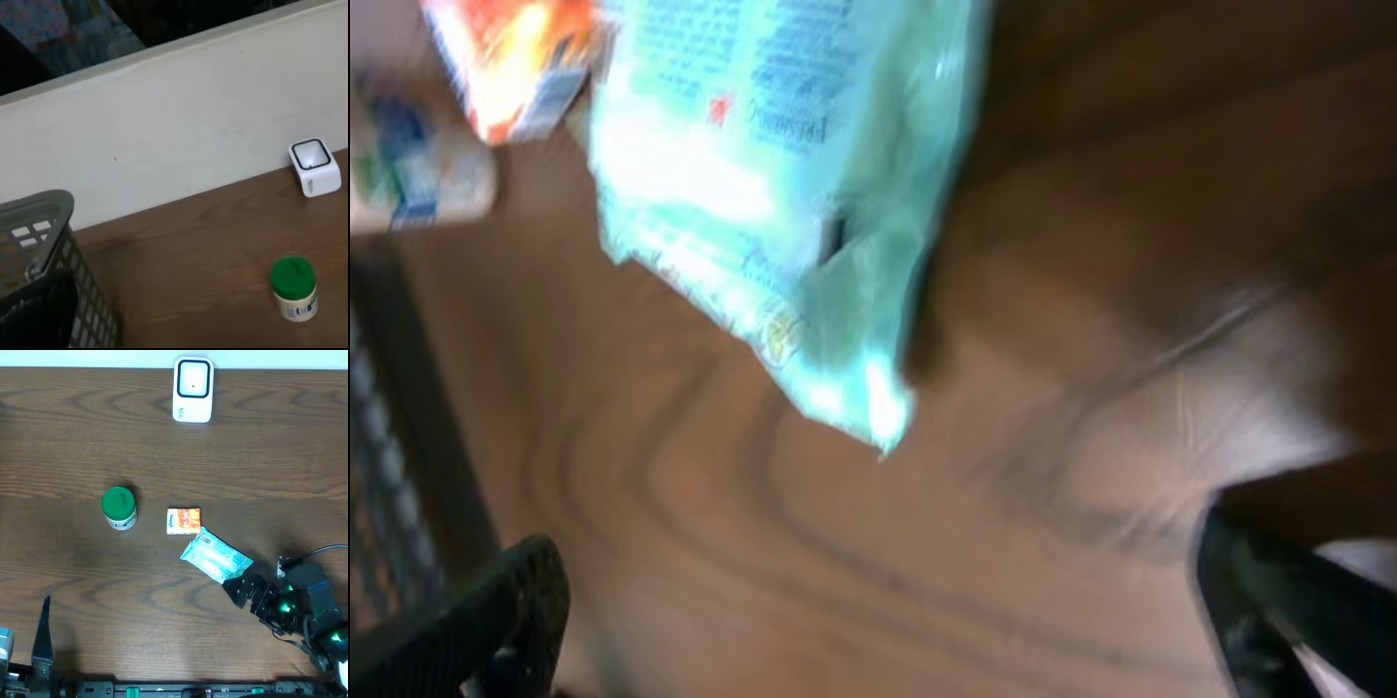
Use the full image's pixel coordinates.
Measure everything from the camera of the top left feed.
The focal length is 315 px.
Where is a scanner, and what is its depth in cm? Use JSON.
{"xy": [315, 168], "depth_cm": 68.6}
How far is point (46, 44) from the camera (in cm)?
65.3
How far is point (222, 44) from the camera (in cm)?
66.4
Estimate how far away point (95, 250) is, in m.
0.76
